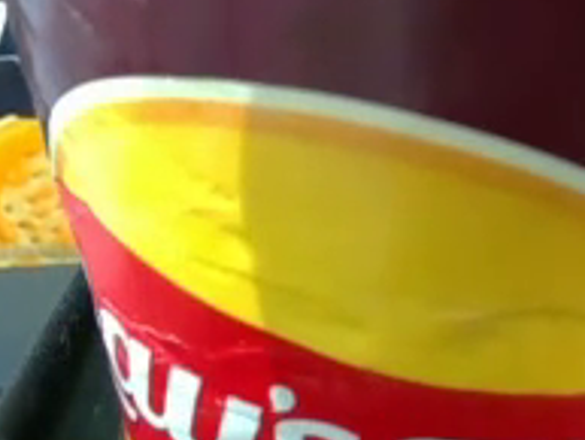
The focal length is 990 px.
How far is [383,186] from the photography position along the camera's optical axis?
0.05 meters

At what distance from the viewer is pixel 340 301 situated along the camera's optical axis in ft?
0.18

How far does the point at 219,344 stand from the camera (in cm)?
6.1

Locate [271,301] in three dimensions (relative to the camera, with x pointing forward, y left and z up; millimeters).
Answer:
(58, 1, -5)

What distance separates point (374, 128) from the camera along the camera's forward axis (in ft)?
0.16

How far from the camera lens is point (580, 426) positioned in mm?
58

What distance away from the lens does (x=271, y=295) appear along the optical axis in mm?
57

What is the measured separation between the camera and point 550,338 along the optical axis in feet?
0.18

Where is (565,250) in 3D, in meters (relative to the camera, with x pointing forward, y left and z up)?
(0.051, -0.014, -0.002)

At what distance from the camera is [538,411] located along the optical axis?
0.06 m

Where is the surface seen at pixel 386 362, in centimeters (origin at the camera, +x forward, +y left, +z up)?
(5.7, -0.5, -0.8)

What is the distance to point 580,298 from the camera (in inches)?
2.08
